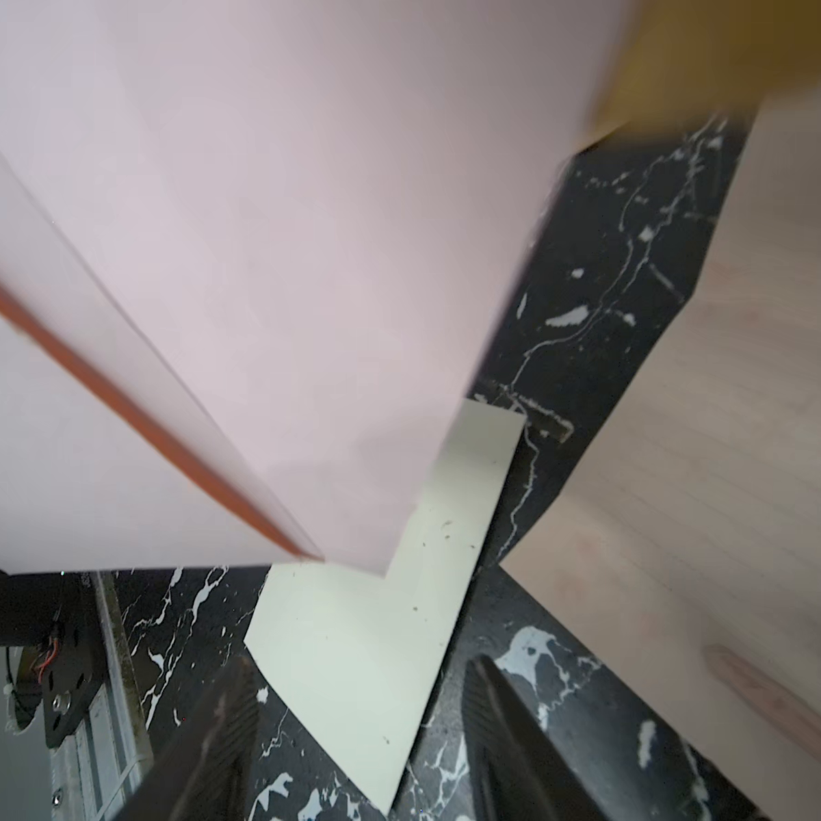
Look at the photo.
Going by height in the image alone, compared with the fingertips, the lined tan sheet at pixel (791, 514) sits higher.
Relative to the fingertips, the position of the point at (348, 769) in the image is lower.
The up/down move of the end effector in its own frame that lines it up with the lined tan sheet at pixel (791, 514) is 0.6 inches up.
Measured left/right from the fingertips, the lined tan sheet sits 4.3 inches to the right.
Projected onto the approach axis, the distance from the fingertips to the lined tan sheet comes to 1.3 inches.
